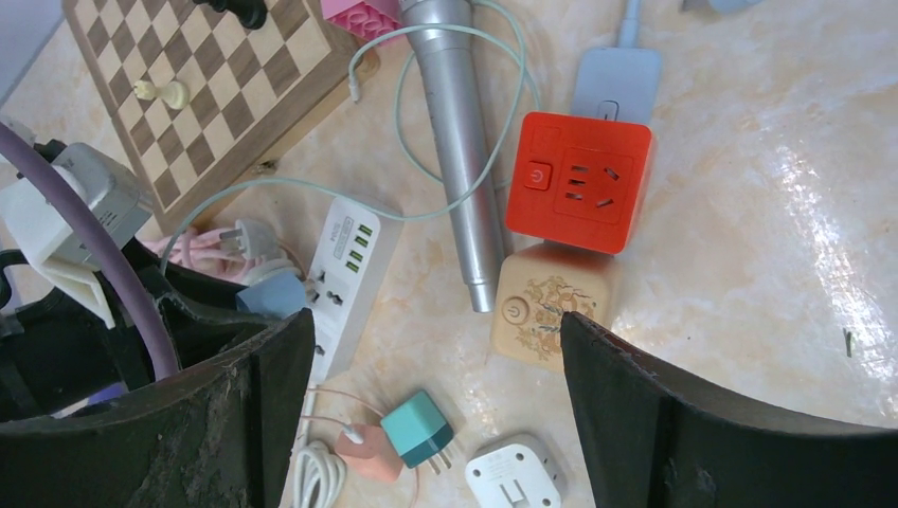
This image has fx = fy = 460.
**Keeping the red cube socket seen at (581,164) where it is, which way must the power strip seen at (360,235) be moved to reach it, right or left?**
right

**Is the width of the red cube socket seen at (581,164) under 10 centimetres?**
Yes

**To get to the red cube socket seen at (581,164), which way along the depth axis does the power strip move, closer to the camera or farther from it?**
closer

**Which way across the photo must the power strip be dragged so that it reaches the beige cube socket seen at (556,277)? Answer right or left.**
right

